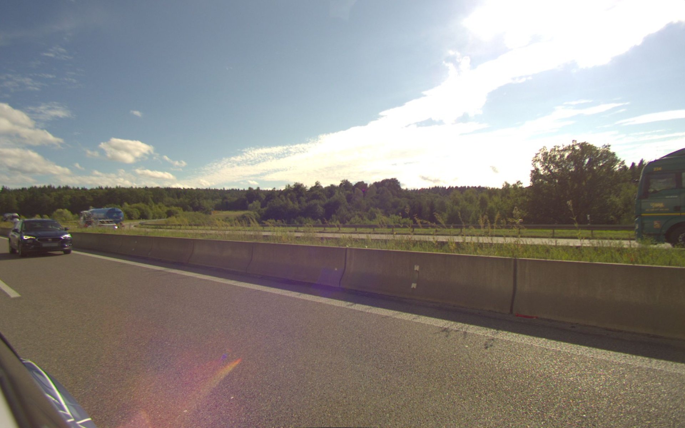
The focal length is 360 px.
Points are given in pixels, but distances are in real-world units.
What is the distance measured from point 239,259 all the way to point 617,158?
62.0 metres

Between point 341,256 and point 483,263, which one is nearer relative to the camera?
point 483,263

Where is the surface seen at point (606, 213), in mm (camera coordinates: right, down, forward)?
(38448, 148, 50753)

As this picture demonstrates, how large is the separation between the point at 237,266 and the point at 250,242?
1.77m

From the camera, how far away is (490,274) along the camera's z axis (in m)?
5.81

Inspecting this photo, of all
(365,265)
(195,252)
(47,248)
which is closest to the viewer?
(365,265)

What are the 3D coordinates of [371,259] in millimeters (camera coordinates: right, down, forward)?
(717, 950, 7405)

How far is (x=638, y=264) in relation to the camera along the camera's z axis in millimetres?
5063

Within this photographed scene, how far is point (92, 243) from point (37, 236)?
3918mm

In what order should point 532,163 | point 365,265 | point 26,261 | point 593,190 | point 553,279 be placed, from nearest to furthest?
point 553,279 < point 365,265 < point 26,261 < point 593,190 < point 532,163

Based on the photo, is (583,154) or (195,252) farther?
(583,154)

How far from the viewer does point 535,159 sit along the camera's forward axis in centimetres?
6038

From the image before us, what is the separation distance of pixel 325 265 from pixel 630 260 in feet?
18.0

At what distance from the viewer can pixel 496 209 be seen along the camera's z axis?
202ft

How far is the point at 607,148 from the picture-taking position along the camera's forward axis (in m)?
54.6

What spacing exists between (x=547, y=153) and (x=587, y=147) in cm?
640

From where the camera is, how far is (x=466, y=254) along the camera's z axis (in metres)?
6.90

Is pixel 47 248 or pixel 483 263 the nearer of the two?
pixel 483 263

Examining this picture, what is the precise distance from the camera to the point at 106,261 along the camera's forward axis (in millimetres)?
13687

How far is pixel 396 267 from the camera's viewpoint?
6994mm

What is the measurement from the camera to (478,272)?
5983 millimetres

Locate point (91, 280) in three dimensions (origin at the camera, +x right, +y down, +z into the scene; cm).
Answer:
(-643, 172, 932)

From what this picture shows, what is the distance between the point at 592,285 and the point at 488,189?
7874 cm
